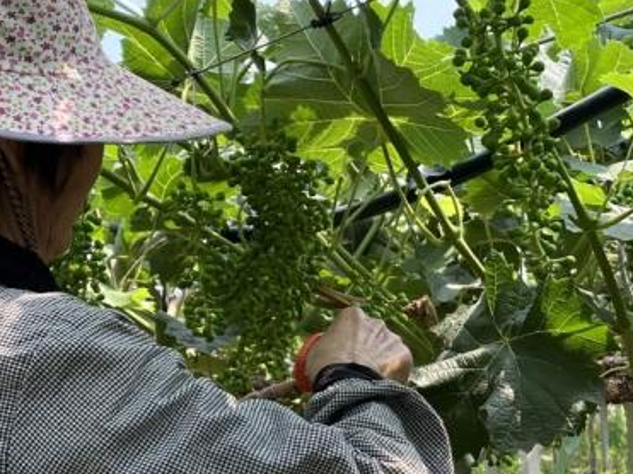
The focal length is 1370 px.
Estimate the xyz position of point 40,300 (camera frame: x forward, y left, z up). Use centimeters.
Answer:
(115, 23, -5)

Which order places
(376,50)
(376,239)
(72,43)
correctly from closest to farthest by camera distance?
(72,43) < (376,50) < (376,239)

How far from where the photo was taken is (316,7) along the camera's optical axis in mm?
1710

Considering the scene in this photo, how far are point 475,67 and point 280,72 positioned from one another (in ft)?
1.71

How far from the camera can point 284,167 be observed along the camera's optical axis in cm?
178

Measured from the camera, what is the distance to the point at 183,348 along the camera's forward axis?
8.15 ft

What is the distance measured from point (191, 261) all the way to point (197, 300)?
0.18m

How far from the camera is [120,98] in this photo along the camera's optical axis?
1.31m

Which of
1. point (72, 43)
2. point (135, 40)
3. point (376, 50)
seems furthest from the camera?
point (135, 40)

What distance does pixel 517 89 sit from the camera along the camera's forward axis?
147 centimetres

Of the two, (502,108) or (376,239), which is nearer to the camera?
(502,108)

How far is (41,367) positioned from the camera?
1086mm

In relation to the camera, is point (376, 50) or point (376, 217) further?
point (376, 217)

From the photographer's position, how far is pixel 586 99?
1912 mm

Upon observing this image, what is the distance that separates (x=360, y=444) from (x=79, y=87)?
426 mm

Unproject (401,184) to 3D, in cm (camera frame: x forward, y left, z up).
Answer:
(225, -14, 8)

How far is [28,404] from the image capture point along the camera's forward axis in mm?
1083

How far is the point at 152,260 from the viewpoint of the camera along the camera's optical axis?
7.95 feet

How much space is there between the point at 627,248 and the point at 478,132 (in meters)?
0.28

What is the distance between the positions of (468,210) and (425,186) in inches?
21.5

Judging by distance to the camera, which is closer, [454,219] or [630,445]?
[454,219]

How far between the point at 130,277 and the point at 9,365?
1.54 m

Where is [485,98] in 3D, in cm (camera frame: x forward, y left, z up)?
(147, -18, 15)
